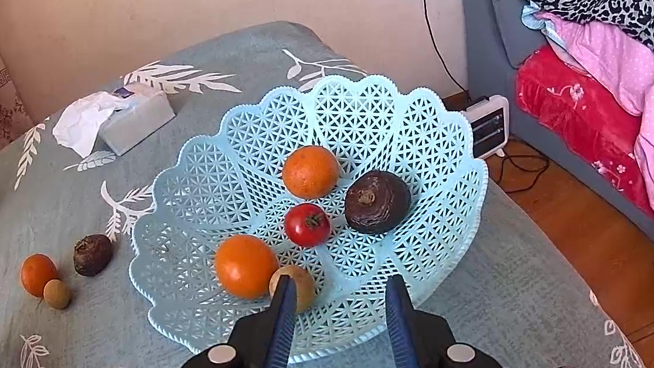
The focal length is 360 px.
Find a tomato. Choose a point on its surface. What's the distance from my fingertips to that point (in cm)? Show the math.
Where the fingertips would meet: pixel (340, 297), depth ≈ 12.9 cm
Tomato: pixel (307, 224), depth ≈ 21.4 cm
Ahead = object depth - fingertip depth = 21.4 - 12.9 = 8.5 cm
Right of the fingertips ≈ -1.9 cm
Down from the fingertips ≈ -2.0 cm
Total distance = √(ahead² + right² + down²) = √(8.5² + (-1.9)² + (-2.0)²) = 8.9 cm
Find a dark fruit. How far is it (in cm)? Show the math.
Pixel: (377, 194)
Opposite edges: (345, 196), (409, 209)
Size in the image = √((409 - 345)² + (209 - 196)²) = 65 px
Actual size ≈ 4.0 cm
Distance = focal length · actual size / size in the image = 360 · 4.0 / 65 = 22.2 cm
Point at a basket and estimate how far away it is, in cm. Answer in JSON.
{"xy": [401, 141], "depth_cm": 24.6}
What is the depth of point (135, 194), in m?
0.315
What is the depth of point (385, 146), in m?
0.255
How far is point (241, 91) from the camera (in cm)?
42.1
